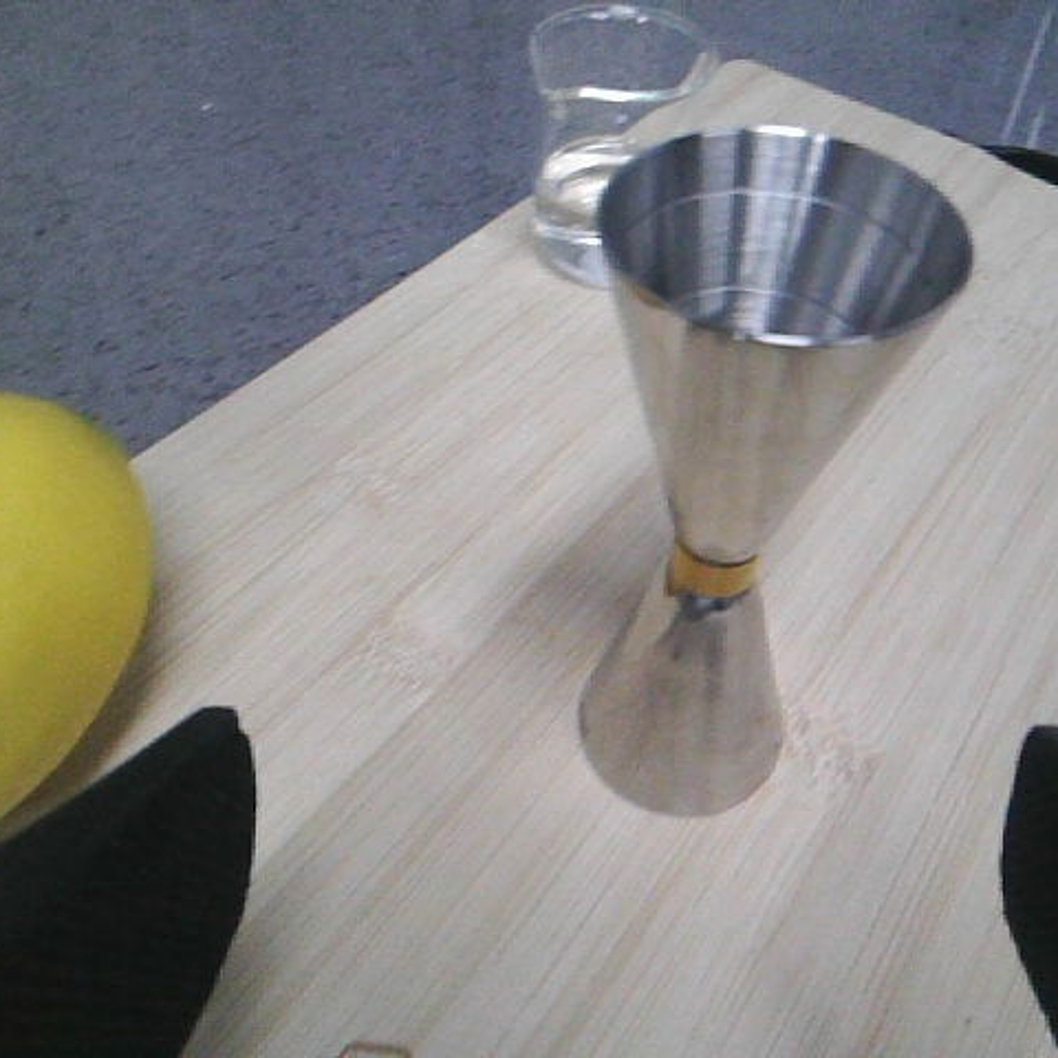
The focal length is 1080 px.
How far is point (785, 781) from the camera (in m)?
0.212
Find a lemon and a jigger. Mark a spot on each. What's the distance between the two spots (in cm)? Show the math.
Lemon: at (38, 501), depth ≈ 17.7 cm
Jigger: at (783, 263), depth ≈ 16.3 cm
Offset in the image plane ≈ 12.4 cm
Depth offset = 17.7 - 16.3 = 1.4 cm
Total distance = √(offset in the image plane² + depth offset²) = √(12.4² + 1.4²) = 12.5 cm
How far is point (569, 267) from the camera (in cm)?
31.8
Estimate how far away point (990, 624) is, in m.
0.240
